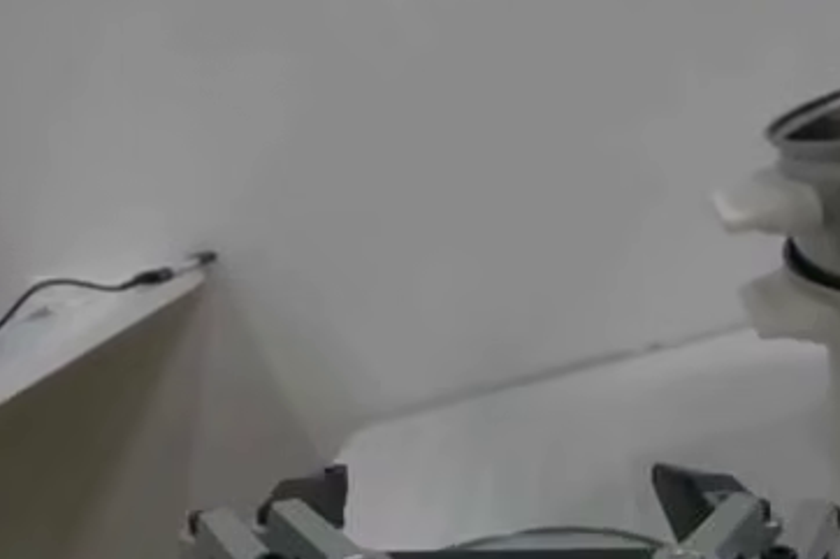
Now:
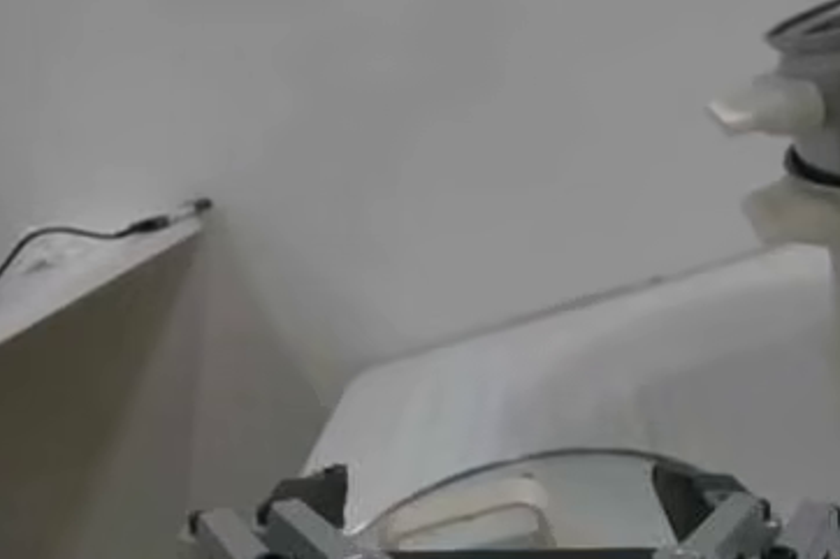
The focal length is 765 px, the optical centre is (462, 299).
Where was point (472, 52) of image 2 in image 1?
[478, 117]
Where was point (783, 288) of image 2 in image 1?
[781, 362]
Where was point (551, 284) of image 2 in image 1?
[550, 346]
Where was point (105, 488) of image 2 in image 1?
[96, 534]
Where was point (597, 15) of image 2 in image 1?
[602, 85]
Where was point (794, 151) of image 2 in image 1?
[792, 244]
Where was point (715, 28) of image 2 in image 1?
[718, 102]
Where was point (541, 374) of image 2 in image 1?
[538, 441]
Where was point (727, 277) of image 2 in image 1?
[726, 346]
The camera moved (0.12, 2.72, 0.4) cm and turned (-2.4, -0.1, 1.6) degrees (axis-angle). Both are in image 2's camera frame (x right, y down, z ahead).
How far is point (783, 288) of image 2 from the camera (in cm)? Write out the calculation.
Same point in image 1: (781, 362)
Lens distortion: small
With the camera's turn undone = (781, 362) rotated by (2.4, 0.1, -1.6) degrees = (783, 321)
Shift in y = 321 − 288 = 33 px
Pixels from centre = 321 − 299 = 22 px
Depth = (focal length × move down − pixels from centre × move ahead) ÷ shift = (765 × 2.72 − 22 × 0.4) ÷ 33 = (2080.8 − 8.8) ÷ 33 = 2072 ÷ 33 = 62.8 cm
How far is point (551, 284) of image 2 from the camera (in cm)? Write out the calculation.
Same point in image 1: (550, 346)
Lens distortion: small
With the camera's turn undone = (550, 346) rotated by (2.4, 0.1, -1.6) degrees = (552, 311)
Shift in y = 311 − 284 = 27 px
Pixels from centre = 311 − 299 = 12 px
Depth = (focal length × move down − pixels from centre × move ahead) ÷ shift = (765 × 2.72 − 12 × 0.4) ÷ 27 = (2080.8 − 4.8) ÷ 27 = 2076 ÷ 27 = 76.9 cm
